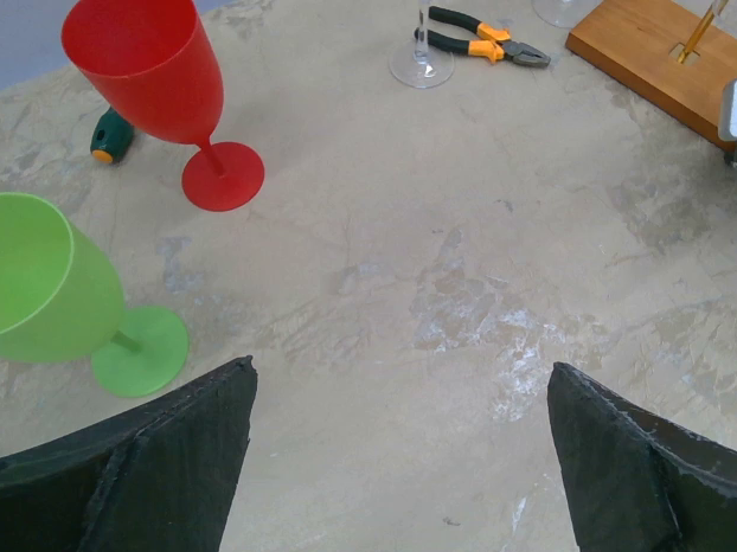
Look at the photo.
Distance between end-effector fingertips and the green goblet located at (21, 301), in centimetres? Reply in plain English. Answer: Distance from the claw tips to the green goblet located at (21, 301) is estimated at 29.3 centimetres.
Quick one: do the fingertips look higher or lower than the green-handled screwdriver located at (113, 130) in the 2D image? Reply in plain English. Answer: In the 2D image, the fingertips appear lower than the green-handled screwdriver located at (113, 130).
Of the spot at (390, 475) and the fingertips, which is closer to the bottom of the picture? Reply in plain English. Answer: The spot at (390, 475) is nearer the bottom of the picture than the fingertips.
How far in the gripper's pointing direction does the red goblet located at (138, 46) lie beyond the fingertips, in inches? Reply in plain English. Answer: The axial distance from the jaws to the red goblet located at (138, 46) is 10.9 inches.
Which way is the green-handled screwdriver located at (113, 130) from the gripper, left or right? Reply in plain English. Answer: Relative to my fingers, the green-handled screwdriver located at (113, 130) is on my left.
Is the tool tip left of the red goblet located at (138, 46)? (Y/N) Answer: N
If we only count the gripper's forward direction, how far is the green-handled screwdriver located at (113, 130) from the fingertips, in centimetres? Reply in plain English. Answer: The forward distance from the fingertips along the gripper's axis to the green-handled screwdriver located at (113, 130) is 32.8 centimetres.
